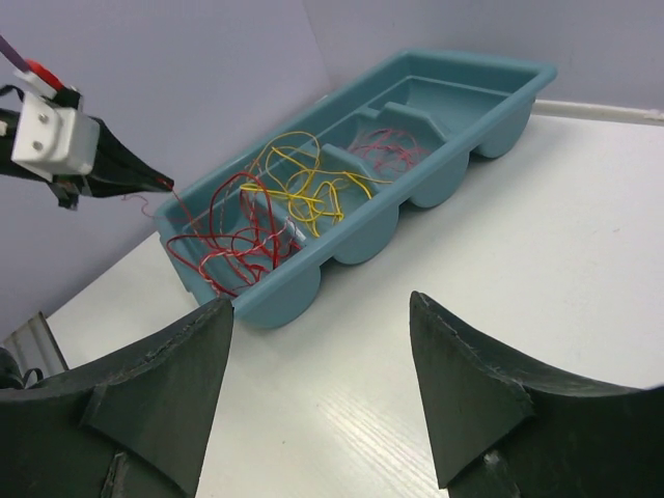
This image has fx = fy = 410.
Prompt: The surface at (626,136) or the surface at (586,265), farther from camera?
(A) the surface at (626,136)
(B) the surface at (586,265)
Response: (A) the surface at (626,136)

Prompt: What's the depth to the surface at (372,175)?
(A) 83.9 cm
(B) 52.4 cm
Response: (B) 52.4 cm

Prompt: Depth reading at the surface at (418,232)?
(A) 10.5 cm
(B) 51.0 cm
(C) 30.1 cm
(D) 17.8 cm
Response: (B) 51.0 cm

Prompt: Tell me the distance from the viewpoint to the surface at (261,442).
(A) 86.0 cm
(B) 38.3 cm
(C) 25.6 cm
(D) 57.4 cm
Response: (B) 38.3 cm

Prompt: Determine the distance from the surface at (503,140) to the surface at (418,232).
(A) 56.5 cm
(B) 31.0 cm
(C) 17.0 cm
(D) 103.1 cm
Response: (C) 17.0 cm

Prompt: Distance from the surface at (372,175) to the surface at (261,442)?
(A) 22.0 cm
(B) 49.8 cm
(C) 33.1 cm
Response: (C) 33.1 cm

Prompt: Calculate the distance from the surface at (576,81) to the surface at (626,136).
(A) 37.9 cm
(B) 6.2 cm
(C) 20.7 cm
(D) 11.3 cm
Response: (D) 11.3 cm

